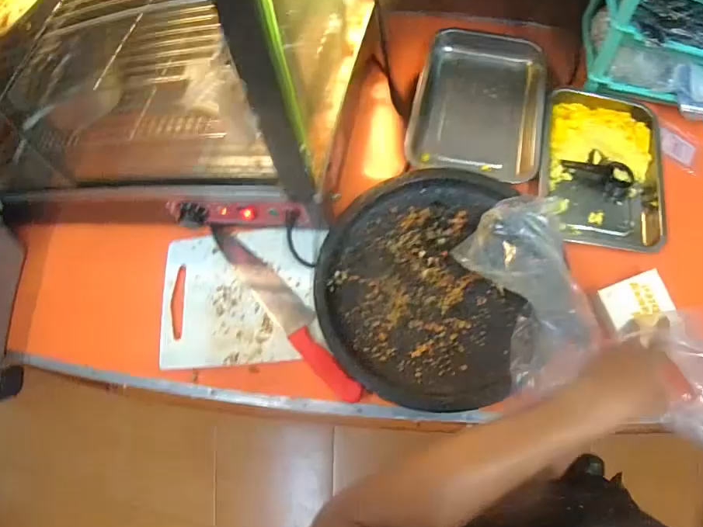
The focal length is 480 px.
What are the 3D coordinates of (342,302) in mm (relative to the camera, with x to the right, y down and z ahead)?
(-13, 53, 668)

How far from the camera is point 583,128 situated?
2.542 ft

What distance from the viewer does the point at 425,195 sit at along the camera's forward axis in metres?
0.72

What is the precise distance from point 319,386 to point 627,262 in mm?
506

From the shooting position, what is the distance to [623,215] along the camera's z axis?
2.321 feet

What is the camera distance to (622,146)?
0.73 meters

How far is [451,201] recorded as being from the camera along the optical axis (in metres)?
0.71

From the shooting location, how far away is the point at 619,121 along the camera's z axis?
0.75 meters

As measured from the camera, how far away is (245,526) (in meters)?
1.44

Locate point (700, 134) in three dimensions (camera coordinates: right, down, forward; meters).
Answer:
(0.660, -0.278, 0.731)

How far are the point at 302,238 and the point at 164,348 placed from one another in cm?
28.6

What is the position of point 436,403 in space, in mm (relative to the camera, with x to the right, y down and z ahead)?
(104, 179, 586)

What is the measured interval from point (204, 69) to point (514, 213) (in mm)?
435

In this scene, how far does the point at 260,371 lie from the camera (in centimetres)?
68.7

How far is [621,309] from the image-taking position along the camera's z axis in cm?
59.0
